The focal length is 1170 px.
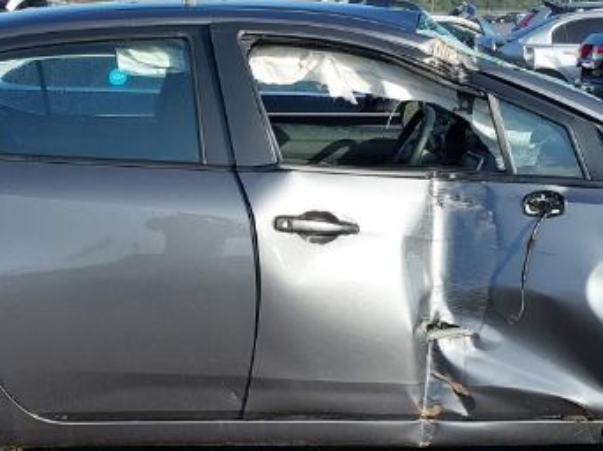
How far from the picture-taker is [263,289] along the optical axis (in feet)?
11.9

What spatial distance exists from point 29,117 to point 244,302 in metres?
0.93

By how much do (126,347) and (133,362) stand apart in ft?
0.17

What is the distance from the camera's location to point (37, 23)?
3877mm

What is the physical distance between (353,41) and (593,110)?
817 mm

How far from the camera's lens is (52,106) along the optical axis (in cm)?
379

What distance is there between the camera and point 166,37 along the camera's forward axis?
383 centimetres

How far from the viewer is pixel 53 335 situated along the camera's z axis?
11.9 feet

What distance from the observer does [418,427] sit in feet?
12.4

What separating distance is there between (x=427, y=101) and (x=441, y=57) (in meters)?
0.20

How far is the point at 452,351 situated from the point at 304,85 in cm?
103

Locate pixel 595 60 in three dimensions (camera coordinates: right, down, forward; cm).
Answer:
(355, -200, 1450)

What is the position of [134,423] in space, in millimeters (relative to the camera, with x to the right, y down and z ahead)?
(-538, 640, 3748)

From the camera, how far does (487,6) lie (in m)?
77.1

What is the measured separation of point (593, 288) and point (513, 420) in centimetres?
50

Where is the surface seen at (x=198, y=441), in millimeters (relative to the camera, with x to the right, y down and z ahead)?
(-339, 710, 3824)

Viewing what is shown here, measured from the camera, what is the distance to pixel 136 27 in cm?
384

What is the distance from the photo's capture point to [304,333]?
3665 mm
